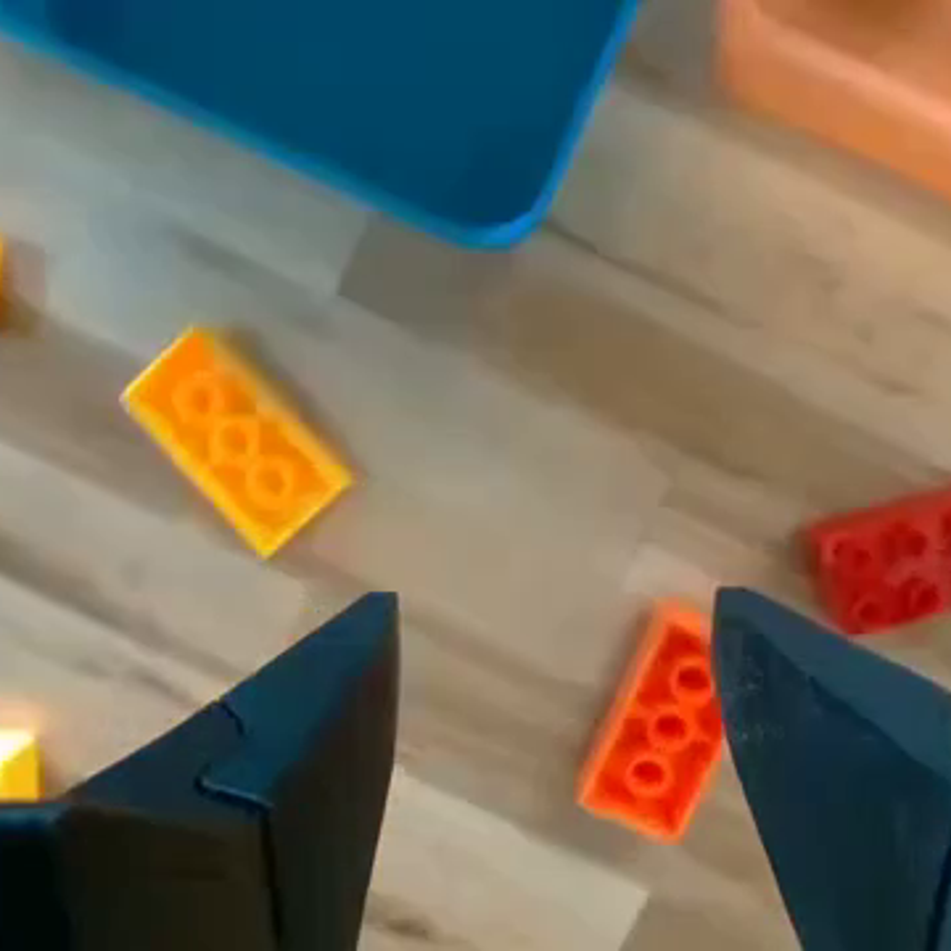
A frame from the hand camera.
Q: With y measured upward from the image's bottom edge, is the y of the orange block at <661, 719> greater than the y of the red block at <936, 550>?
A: no
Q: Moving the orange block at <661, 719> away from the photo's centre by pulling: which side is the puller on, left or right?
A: right
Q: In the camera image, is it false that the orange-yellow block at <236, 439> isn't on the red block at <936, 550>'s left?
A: yes
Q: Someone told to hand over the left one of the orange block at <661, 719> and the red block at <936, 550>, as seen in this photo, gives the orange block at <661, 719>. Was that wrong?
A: no
